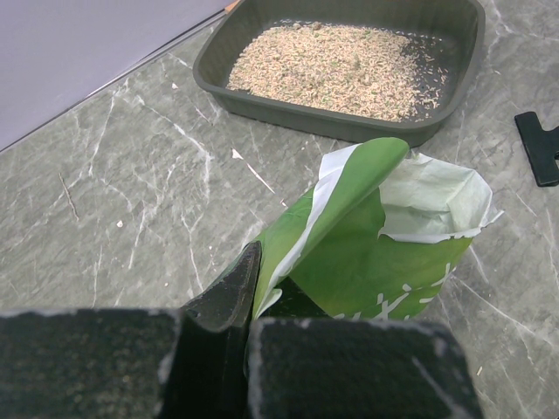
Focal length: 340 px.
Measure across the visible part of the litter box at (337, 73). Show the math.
True span ≈ 35.0 cm
Endpoints: (194, 73), (475, 73)
Span in pixels = 475 − 194 = 281 px
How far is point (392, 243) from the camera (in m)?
0.165
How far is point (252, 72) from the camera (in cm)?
52.9
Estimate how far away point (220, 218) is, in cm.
42.1
